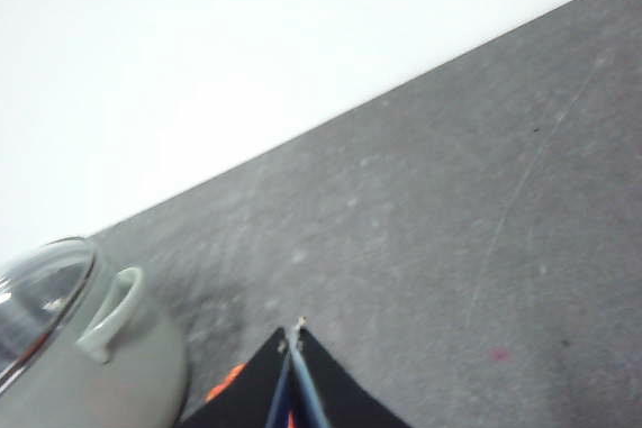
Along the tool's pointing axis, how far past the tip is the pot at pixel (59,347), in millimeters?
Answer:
161 mm.
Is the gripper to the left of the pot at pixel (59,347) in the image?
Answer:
No.
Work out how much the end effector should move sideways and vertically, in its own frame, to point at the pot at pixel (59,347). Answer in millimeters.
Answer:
146 mm left, 106 mm down.
